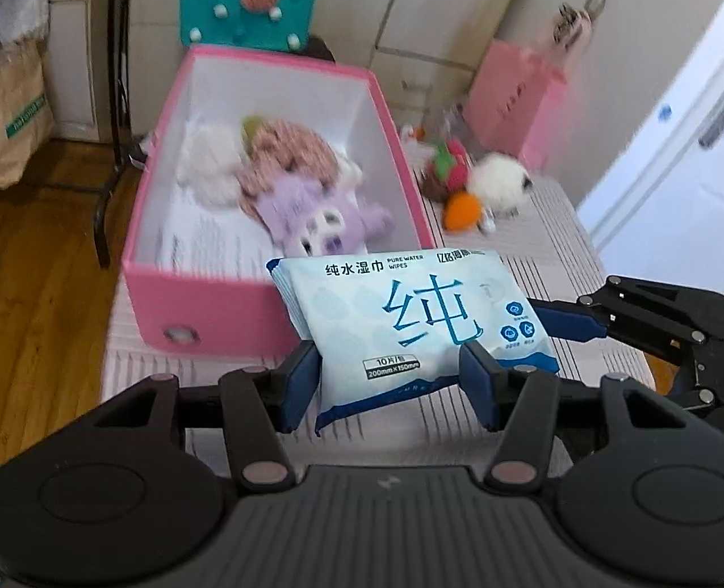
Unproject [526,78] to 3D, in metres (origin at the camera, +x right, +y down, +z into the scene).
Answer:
(0.394, -0.514, 0.867)

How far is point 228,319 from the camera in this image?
26.8 centimetres

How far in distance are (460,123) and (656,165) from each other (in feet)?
2.084

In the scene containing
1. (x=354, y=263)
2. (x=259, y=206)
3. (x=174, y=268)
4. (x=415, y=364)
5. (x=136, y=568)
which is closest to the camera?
(x=136, y=568)

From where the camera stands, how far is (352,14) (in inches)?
37.89

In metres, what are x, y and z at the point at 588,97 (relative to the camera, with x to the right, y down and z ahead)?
(0.495, -0.422, 0.759)

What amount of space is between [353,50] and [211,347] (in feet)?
3.478

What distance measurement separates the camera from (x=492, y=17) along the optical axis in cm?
102.5

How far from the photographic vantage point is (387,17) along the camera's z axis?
0.988 metres

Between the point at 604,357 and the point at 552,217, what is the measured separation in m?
0.230

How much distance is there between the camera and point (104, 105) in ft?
3.650

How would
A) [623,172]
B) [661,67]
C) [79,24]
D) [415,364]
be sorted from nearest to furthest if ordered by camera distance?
[415,364] < [661,67] < [623,172] < [79,24]

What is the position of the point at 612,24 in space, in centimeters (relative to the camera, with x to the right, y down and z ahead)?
(54.1, -57.2, 65.7)

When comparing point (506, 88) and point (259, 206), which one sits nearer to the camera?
point (259, 206)

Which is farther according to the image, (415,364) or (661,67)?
(661,67)

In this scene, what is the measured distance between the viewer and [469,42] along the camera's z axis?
1095 millimetres

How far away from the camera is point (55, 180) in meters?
1.081

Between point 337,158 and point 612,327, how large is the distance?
32.2cm

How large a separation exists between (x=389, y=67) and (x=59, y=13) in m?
1.059

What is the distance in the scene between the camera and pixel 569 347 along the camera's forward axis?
434 mm

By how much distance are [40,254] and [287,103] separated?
39.31 inches

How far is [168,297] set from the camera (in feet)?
0.780

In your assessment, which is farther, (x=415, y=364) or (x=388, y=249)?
(x=388, y=249)
